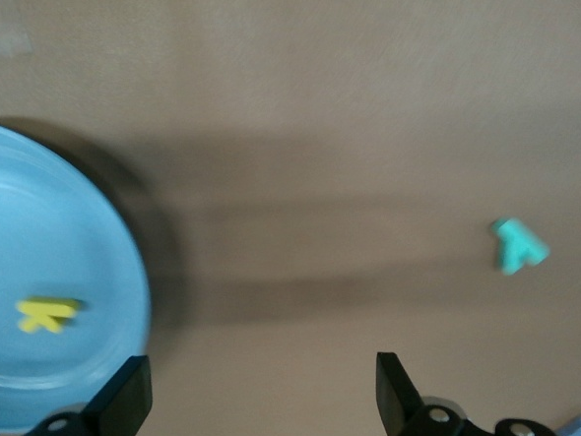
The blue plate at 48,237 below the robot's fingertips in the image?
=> No.
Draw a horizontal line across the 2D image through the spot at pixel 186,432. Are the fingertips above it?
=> Yes.
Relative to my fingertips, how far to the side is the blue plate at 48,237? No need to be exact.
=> 13 cm to the left to line up with the blue plate at 48,237.
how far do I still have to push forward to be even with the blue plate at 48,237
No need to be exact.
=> 7 cm or so.
